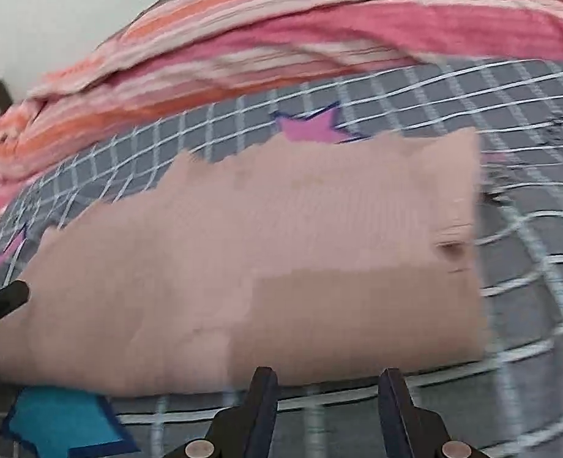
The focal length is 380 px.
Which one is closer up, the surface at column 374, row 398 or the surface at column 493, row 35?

the surface at column 374, row 398

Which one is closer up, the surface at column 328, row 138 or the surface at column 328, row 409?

the surface at column 328, row 409

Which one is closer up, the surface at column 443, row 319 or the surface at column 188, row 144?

the surface at column 443, row 319

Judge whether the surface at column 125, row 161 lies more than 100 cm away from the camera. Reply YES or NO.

NO

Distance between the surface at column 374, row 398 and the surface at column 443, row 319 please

4.4 cm

